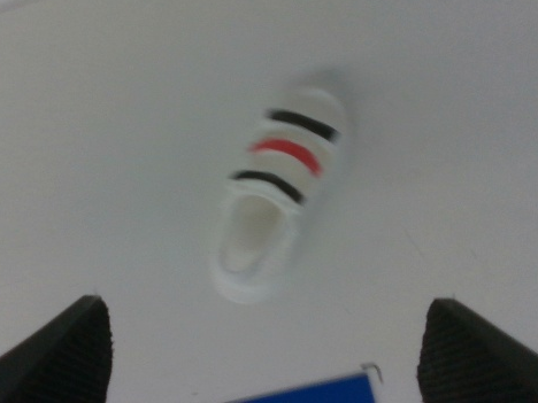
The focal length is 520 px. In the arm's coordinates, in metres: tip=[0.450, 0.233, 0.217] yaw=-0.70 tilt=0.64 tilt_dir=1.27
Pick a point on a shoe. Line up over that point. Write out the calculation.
Shoe: at (273, 210)
Where the gripper would land: (340, 325)
Offset right in the image ~ -0.033 m
Offset up in the image ~ 0.062 m
Image right, in the arm's axes = (cos(yaw), sin(yaw)) = (cos(-0.70), sin(-0.70)) = (0.765, -0.644)
Image up, in the arm's axes = (-sin(yaw), cos(yaw)) = (0.644, 0.765)
Move = offset right * image right + offset up * image up = -0.033 * (0.765, -0.644) + 0.062 * (0.644, 0.765) = (0.015, 0.069) m
New position = tip + move = (0.450, 0.233) + (0.015, 0.069) = (0.465, 0.302) m
Length of the move = sqrt(0.015**2 + 0.069**2) = 0.071 m
Lined up already (within 0.02 m)? 0.071 >= 0.02, so no
